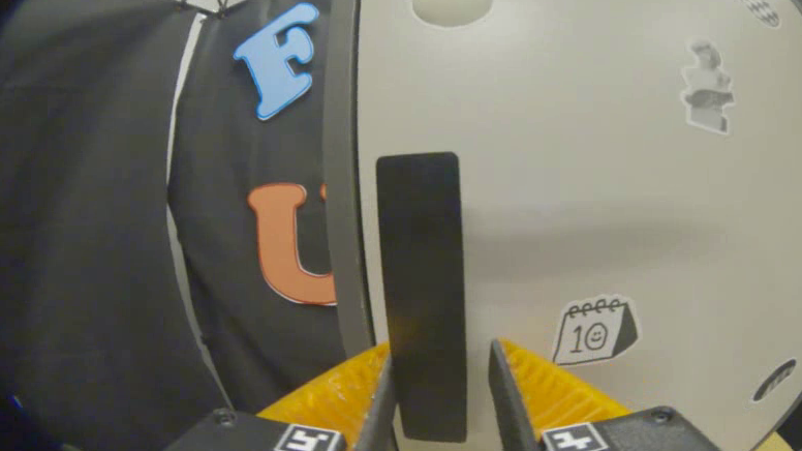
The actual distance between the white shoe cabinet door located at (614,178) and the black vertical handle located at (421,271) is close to 10 centimeters.
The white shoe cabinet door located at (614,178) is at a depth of 13 centimeters.
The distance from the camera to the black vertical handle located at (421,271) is 12 centimeters.
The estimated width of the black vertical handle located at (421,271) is 3 centimeters.
